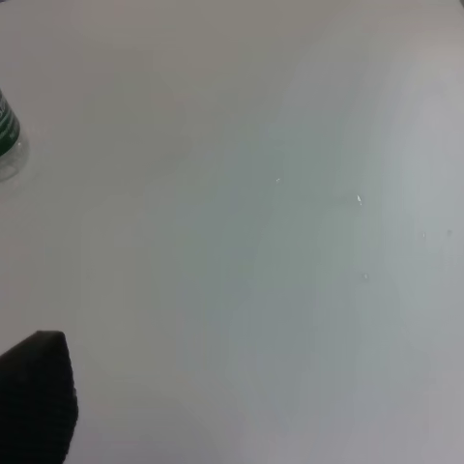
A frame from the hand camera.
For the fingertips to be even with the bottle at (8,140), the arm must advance thirty-five centimetres.
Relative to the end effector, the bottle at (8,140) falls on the left.
